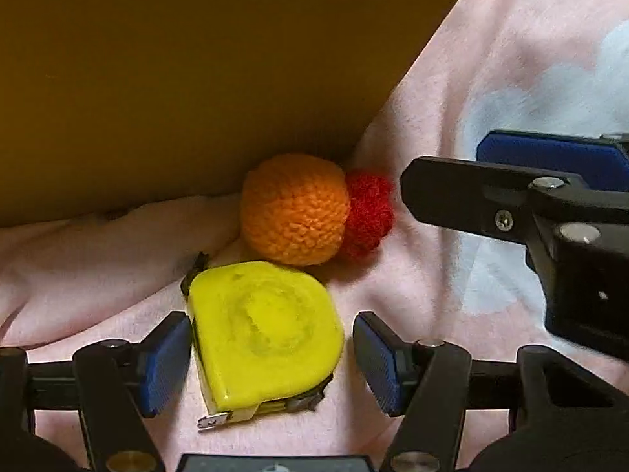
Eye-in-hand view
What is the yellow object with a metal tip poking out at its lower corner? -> It is a tape measure.
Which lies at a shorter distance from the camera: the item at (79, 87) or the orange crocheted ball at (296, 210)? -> the item at (79, 87)
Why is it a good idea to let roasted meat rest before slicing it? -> Resting helps the meat hold on to its juices when it is cut.
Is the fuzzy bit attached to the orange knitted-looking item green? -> No, it's red.
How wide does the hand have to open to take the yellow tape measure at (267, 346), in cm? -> 4.8 centimetres
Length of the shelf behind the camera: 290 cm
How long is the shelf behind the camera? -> The shelf is 290 cm long.
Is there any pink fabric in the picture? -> Yes, pink fabric covers the surface under the objects.
